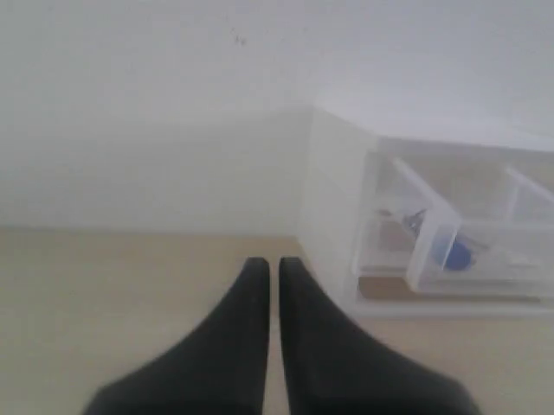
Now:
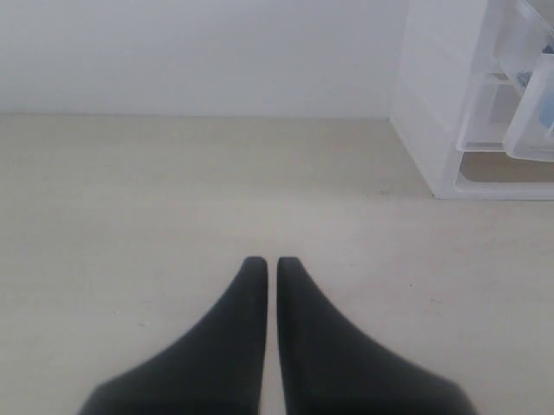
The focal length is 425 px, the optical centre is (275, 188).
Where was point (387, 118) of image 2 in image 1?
[294, 236]
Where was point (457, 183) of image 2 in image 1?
[357, 302]
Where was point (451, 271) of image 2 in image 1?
hidden
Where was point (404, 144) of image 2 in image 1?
[309, 263]
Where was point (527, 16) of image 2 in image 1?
[400, 168]
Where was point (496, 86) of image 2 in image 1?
[380, 221]
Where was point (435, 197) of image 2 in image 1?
hidden
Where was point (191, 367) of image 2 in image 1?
on the gripper
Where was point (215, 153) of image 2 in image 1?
[124, 269]
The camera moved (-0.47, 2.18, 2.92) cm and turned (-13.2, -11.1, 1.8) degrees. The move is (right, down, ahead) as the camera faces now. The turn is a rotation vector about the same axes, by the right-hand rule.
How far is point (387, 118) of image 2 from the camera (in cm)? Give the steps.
Match in image 1: (294, 236)
Lens distortion: small
With the camera's turn undone = (294, 236) rotated by (13.2, 11.1, -1.8) degrees = (379, 135)
Parallax in y = 135 - 118 = 17 px
Pixels from centre = 135 - 188 = -53 px
Depth = (focal length * move down - pixels from centre * move ahead) / parallax = (425 * 2.18 - (-53) * 2.92) / 17 = (926.5 - (-154.76)) / 17 = 1081.26 / 17 = 63.6 cm
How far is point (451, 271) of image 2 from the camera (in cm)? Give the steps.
Match in image 1: hidden, so can't triangulate
Estimated depth ≈ 38.2 cm
